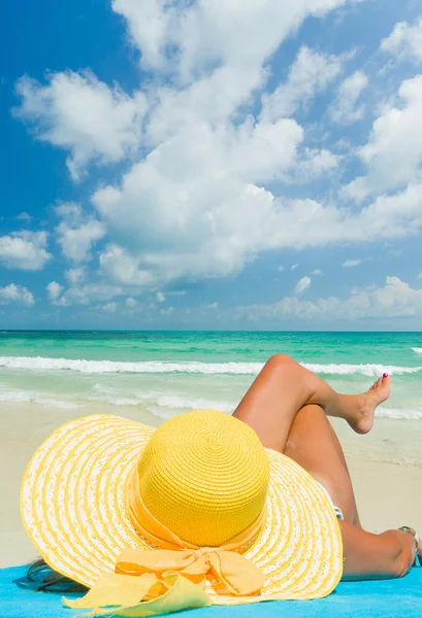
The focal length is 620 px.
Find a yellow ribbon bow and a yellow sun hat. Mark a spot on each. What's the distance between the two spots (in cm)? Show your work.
Yellow ribbon bow: pixel (167, 570), depth ≈ 81.3 cm
Yellow sun hat: pixel (179, 515), depth ≈ 83.7 cm
Gap across the image ≈ 6.5 cm
Depth gap = 83.7 − 81.3 = 2.4 cm
Distance = √(gap across the image² + depth gap²) = √(6.5² + 2.4²) = 6.9 cm
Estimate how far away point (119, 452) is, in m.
1.005
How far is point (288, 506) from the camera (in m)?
0.984
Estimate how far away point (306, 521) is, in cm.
97.3
